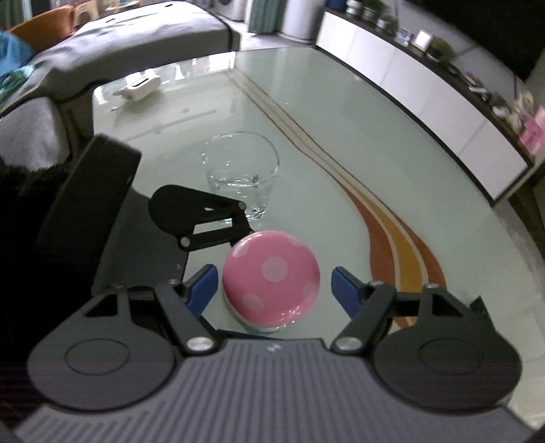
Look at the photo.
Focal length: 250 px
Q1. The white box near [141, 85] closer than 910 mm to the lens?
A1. yes

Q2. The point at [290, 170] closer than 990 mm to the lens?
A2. yes

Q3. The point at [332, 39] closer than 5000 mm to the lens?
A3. yes

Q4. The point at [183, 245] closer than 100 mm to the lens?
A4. no

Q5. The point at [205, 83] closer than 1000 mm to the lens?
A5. yes

